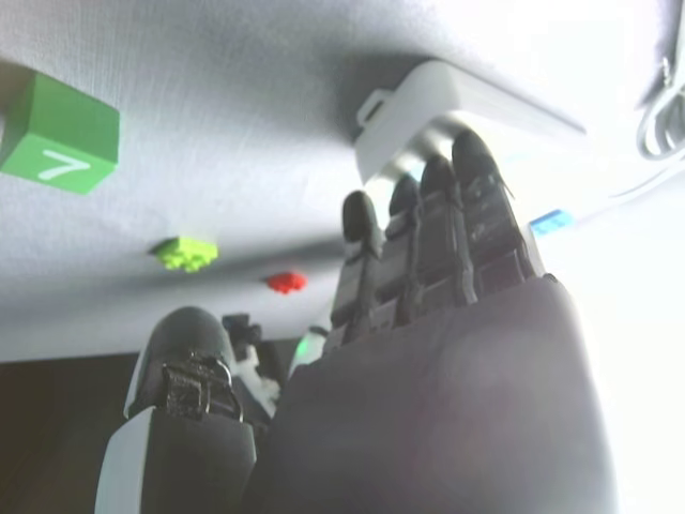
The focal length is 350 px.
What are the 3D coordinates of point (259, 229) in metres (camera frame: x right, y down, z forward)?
(-0.074, -0.027, 0.252)

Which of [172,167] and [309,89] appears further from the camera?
[172,167]

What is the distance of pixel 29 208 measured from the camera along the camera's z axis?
0.173m

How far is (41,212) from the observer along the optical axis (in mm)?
178

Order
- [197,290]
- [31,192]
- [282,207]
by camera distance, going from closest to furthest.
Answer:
[31,192]
[282,207]
[197,290]

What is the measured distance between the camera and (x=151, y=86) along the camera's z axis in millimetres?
126

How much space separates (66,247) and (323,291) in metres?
0.275

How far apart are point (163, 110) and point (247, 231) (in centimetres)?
12.0

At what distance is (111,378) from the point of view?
0.492 meters

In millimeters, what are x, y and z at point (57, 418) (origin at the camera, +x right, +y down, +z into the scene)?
(-392, 195, 438)

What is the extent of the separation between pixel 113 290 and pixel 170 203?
0.153 metres

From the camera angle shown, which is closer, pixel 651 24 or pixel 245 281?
pixel 651 24

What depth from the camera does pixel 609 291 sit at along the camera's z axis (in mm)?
409

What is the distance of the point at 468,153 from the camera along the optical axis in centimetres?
12.2

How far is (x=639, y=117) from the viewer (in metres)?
0.222

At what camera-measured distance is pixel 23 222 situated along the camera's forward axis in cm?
18.2

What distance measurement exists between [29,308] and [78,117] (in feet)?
0.887

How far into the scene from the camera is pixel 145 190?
181mm

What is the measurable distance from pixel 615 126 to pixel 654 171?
0.416 ft

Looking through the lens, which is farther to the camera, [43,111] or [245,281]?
[245,281]

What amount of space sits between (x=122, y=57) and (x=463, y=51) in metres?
0.127

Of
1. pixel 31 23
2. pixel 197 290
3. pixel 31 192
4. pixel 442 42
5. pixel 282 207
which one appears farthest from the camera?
pixel 197 290

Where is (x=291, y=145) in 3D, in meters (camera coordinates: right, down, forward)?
(-0.035, -0.061, 0.174)
